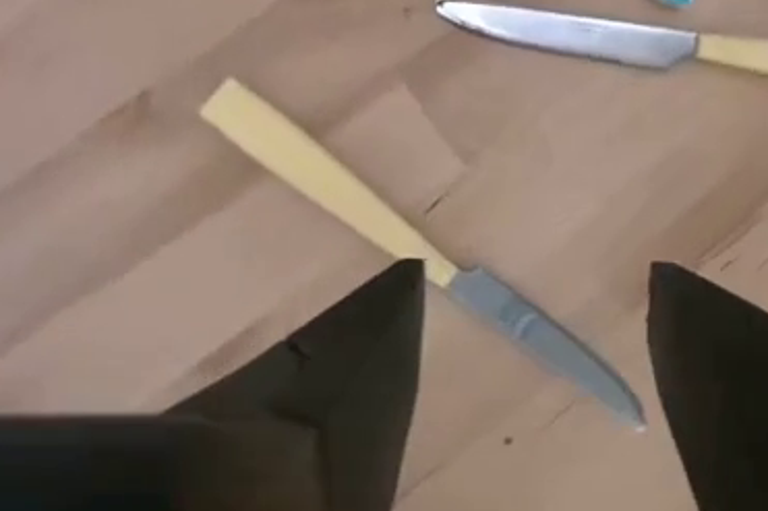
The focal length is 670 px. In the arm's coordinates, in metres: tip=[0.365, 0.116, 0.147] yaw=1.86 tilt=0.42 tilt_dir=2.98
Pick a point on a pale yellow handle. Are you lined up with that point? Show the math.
Pale yellow handle: at (247, 118)
Where the gripper would land: (433, 225)
Gap right in the image ≈ -0.069 m
Gap up in the image ≈ 0.039 m
Image right, in the arm's axes = (cos(yaw), sin(yaw)) = (cos(1.86), sin(1.86)) = (-0.285, 0.958)
Image up, in the arm's axes = (-sin(yaw), cos(yaw)) = (-0.958, -0.285)
Move = gap right × image right + gap up × image up = -0.069 × (-0.285, 0.958) + 0.039 × (-0.958, -0.285) = (-0.018, -0.077) m
Target = tip + move = (0.365, 0.116) + (-0.018, -0.077) = (0.347, 0.039) m
Length of the move = √((-0.018)² + (-0.077)²) = 0.079 m
Lined up (within 0.02 m)? 0.079 ≥ 0.02, so no
